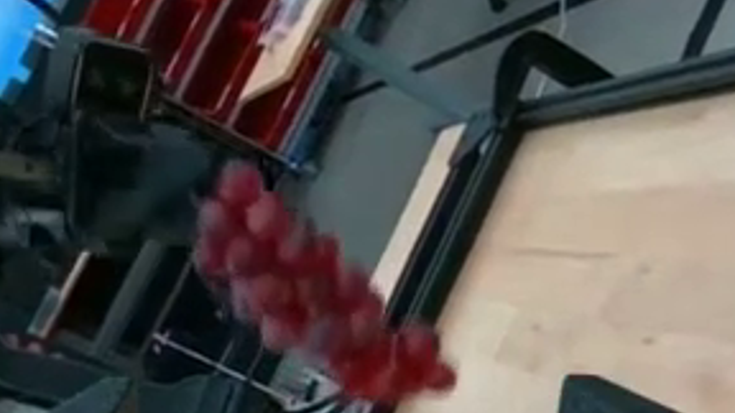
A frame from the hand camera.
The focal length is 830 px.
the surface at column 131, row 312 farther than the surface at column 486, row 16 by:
29.2 inches
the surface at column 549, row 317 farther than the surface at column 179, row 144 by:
9.2 inches
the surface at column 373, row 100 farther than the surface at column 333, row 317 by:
157.0 inches
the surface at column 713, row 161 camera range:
20.8 inches
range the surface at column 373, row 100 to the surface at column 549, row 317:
149.4 inches
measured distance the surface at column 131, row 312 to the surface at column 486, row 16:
90.5 inches
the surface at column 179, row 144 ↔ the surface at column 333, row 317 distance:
4.0 inches
